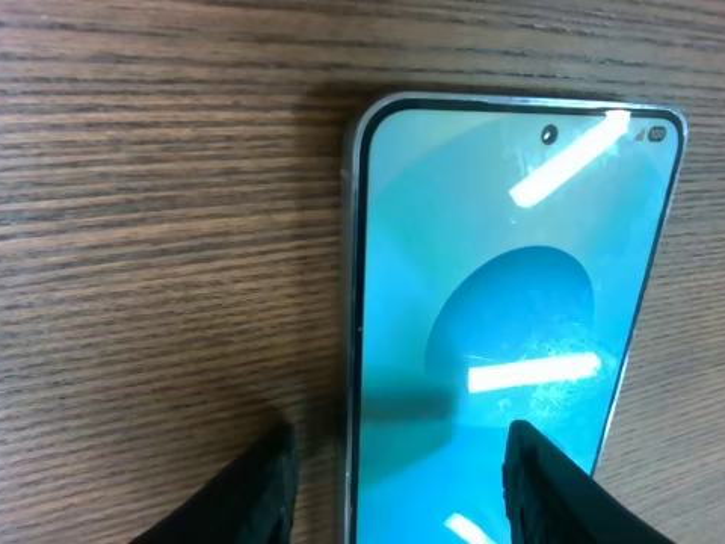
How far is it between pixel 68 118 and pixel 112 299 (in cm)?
2.7

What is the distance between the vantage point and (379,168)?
0.245 ft

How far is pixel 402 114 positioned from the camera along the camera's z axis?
0.07 m

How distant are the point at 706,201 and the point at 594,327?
0.05 m

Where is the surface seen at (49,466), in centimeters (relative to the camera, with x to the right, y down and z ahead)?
(-5.2, 3.3, 8.6)

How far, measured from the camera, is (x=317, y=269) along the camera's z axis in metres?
0.09

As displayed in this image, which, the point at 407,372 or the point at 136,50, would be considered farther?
the point at 407,372

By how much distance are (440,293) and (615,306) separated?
0.150 feet

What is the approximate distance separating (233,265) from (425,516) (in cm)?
7.1

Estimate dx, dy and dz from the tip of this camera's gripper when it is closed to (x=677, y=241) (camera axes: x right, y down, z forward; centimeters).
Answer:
(7.5, -4.2, 2.6)

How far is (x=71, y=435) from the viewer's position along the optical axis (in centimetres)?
8.5

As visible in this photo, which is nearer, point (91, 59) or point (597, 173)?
point (91, 59)

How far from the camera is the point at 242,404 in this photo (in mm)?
94

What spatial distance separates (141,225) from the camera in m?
0.08

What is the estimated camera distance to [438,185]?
7.9 centimetres

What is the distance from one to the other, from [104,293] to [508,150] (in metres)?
0.07

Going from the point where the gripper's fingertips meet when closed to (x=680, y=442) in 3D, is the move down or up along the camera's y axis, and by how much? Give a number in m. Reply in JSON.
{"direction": "down", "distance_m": 0.024}

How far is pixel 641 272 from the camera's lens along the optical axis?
0.337ft

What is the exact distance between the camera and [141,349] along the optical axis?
0.08m

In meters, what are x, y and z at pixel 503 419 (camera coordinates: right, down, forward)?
(0.031, 0.033, 0.106)

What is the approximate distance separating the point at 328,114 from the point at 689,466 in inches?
7.00

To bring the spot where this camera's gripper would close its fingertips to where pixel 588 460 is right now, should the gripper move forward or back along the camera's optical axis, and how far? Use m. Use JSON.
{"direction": "forward", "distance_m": 0.028}

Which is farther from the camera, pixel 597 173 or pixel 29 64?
pixel 597 173

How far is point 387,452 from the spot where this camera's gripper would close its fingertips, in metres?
0.005

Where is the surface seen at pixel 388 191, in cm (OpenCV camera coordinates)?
(0.4, -1.3, 7.7)
